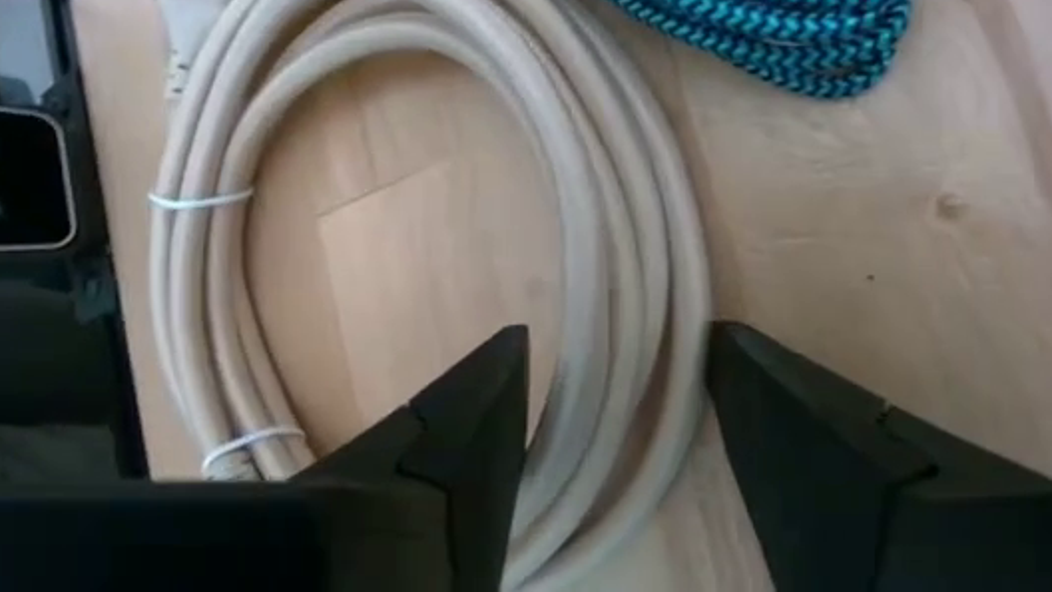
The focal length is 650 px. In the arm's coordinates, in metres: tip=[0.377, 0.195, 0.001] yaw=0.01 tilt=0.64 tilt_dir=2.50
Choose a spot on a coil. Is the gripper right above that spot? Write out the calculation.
Coil: pixel (606, 214)
Where the gripper would land: (620, 346)
Offset right in the picture ≈ -0.001 m
Offset up in the picture ≈ 0.022 m
Picture right, in the arm's axes = (cos(yaw), sin(yaw)) = (cos(0.01), sin(0.01)) = (1.000, 0.010)
Picture up, in the arm's axes = (-sin(yaw), cos(yaw)) = (-0.010, 1.000)
Move = offset right × picture right + offset up × picture up = -0.001 × (1.000, 0.010) + 0.022 × (-0.010, 1.000) = (-0.001, 0.022) m
Goal = tip + move = (0.377, 0.195) + (-0.001, 0.022) = (0.376, 0.217) m
Distance to move = √((-0.001)² + 0.022²) = 0.022 m
Lined up (within 0.02 m)? 0.022 ≥ 0.02, so no
